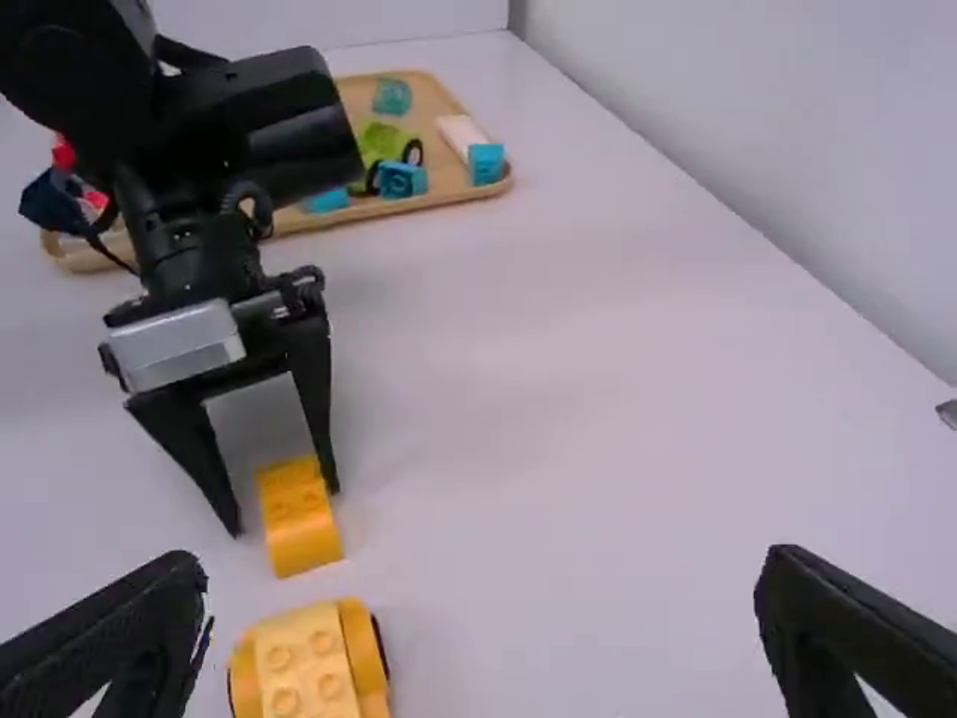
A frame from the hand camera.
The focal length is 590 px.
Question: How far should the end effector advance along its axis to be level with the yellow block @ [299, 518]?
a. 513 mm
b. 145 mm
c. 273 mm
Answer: b.

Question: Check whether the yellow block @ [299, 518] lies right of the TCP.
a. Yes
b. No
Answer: b.

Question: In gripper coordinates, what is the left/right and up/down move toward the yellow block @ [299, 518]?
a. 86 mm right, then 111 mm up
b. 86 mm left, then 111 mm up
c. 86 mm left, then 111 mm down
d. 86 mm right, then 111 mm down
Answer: c.

